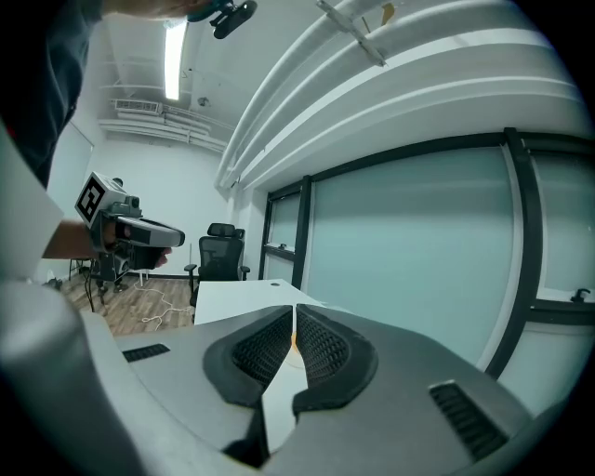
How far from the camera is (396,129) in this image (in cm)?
60.8

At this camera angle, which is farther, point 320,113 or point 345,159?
point 345,159

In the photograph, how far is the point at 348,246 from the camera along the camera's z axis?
112.7cm

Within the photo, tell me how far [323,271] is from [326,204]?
65.8cm

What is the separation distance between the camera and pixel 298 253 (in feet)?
4.884

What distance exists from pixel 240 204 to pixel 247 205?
499 millimetres

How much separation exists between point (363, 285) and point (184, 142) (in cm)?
383.8

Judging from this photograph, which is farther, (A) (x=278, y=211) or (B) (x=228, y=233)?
(A) (x=278, y=211)

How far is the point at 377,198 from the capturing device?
94.5 centimetres

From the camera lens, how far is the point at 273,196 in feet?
6.909

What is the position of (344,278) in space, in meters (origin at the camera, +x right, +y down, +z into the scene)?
(0.398, 0.358, 1.125)

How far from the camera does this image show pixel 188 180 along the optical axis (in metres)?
2.293

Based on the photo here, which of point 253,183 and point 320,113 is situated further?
point 253,183

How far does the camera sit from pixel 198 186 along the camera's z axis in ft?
7.962

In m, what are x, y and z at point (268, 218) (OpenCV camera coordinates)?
(-0.461, -0.287, 2.202)

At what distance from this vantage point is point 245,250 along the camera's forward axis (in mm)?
2097

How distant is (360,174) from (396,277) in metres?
0.849
